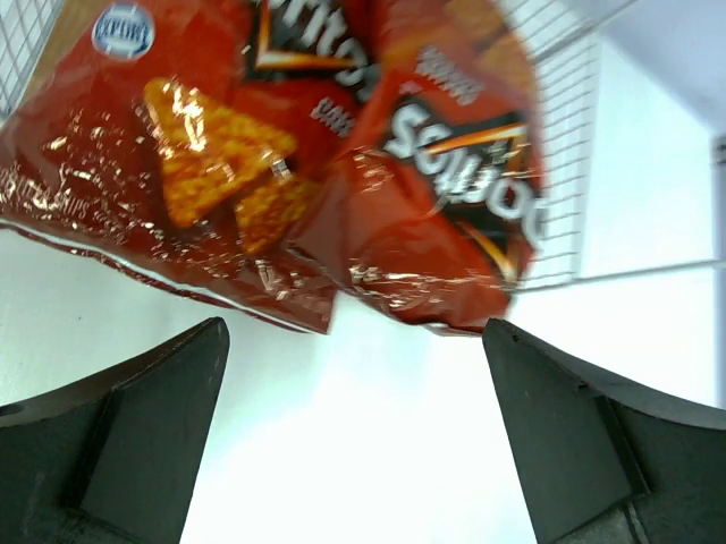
Q1. Looking at the gripper, is the round blue-and-white badge off to its left or its right?
A1. left

Q2. find the forward offset of the round blue-and-white badge from the fingertips along the gripper's axis
A2. 10.9 centimeters

